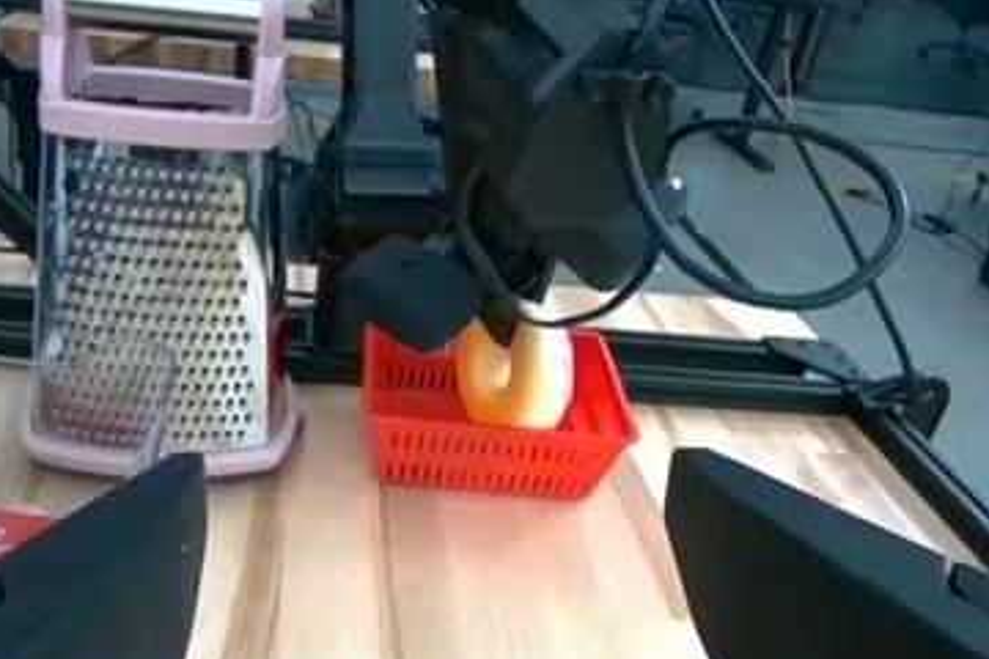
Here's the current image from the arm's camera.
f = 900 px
Nudge the orange donut a little rightward in the picture: are the metal grater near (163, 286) and the orange donut then further apart or closer together?
Answer: Further apart.
Seen from the camera, does reaching the orange donut from its left put the hand between the metal grater and the orange donut?
Answer: Yes.
